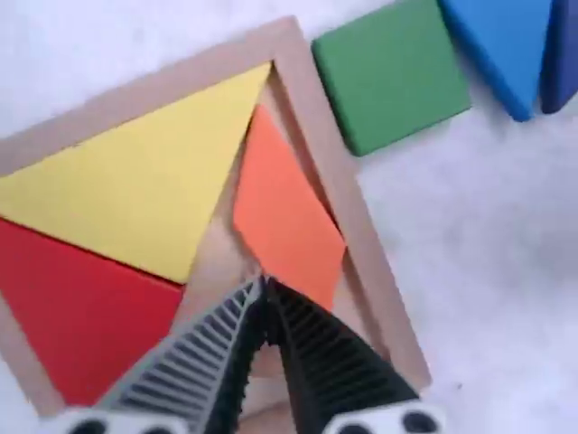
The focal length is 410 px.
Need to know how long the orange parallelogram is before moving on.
5.3 centimetres
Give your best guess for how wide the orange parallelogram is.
2.5 centimetres
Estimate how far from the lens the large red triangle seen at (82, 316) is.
12.0 centimetres
